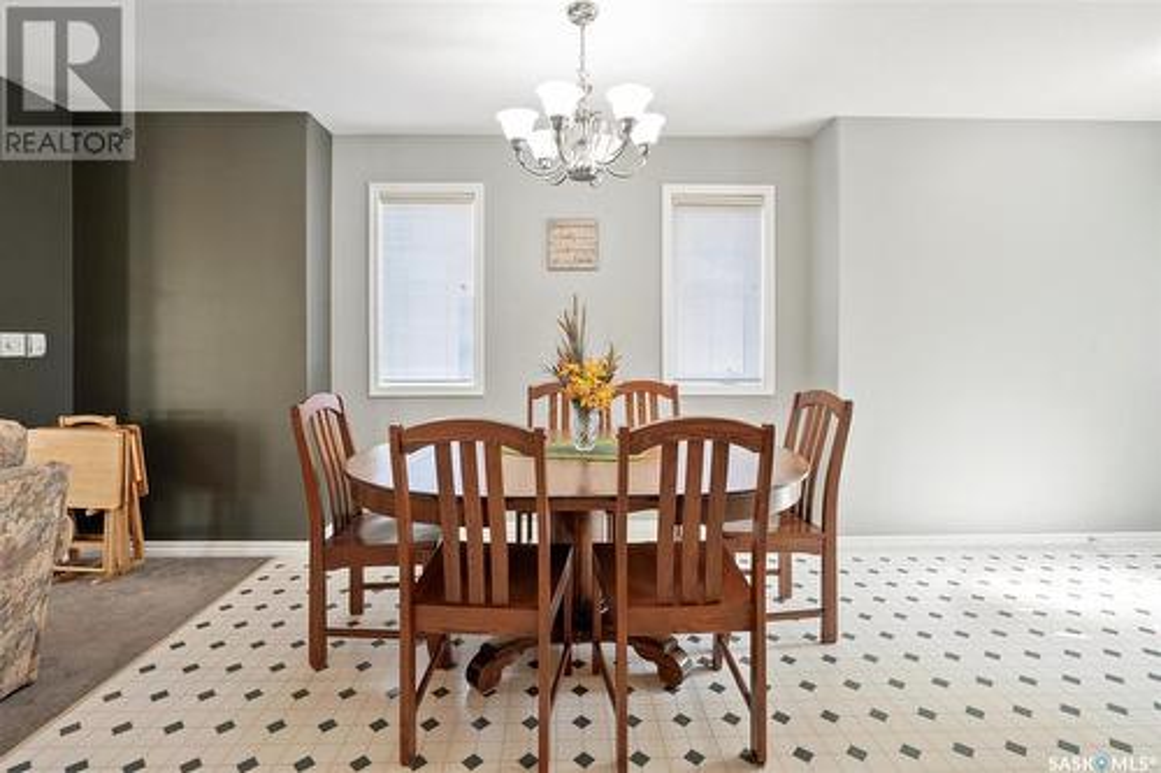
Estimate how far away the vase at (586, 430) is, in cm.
224.8
